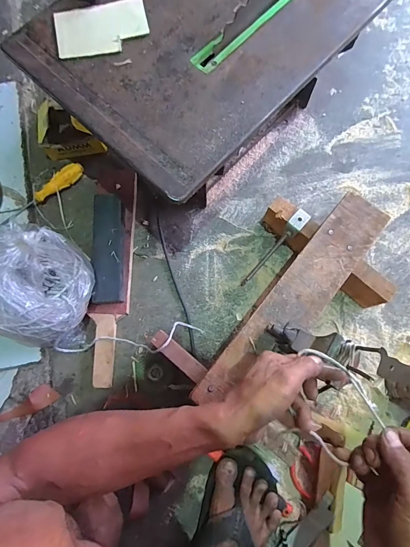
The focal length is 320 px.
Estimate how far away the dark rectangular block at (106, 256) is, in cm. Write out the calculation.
Endpoints: (108, 194), (106, 304)
True span ≈ 19.9 cm
Span in the image = √((108 − 106)² + (304 − 194)²) = 110 px
Distance = focal length × true span ÷ span in the image = 320 × 19.9 ÷ 110 = 57.9 cm
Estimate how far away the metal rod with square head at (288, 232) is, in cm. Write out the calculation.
Endpoints: (306, 212), (242, 286)
True span ≈ 17.5 cm
Span in the image = √((306 − 242)² + (286 − 212)²) = 98 px
Distance = focal length × true span ÷ span in the image = 320 × 17.5 ÷ 98 = 57.1 cm
